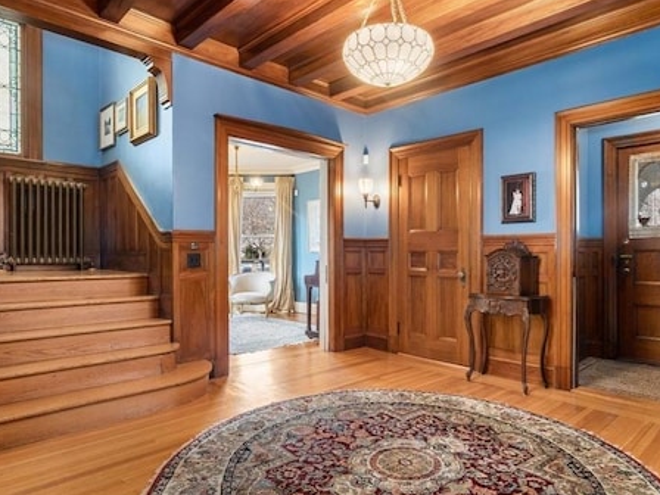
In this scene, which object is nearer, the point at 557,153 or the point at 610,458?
the point at 610,458

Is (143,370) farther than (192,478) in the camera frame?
Yes

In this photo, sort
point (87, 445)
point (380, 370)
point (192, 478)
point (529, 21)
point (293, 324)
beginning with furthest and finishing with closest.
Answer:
point (293, 324), point (380, 370), point (529, 21), point (87, 445), point (192, 478)

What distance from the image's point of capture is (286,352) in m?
4.87

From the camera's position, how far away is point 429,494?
1.94 m

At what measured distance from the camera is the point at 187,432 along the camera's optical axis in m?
2.74

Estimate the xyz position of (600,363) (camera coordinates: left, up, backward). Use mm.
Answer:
(-2850, -1221, -4410)

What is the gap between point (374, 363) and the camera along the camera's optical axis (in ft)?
14.6

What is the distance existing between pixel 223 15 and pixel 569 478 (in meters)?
3.70

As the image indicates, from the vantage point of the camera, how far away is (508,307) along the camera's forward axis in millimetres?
3601

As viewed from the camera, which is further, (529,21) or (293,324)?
(293,324)

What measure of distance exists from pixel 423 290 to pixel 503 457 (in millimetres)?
2429

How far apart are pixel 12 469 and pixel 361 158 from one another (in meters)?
4.23

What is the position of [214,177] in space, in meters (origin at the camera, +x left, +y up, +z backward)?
(1.04, 0.63, -3.98)

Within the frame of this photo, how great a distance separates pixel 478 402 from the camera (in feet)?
10.5

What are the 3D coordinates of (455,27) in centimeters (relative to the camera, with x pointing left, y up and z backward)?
(-104, 180, -357)

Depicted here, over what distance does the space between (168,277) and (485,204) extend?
117 inches

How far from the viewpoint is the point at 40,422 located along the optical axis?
2643mm

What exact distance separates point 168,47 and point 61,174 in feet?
7.49

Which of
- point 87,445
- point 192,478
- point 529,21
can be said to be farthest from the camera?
point 529,21

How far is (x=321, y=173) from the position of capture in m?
5.23

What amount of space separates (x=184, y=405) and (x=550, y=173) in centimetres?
354

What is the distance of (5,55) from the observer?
509 cm
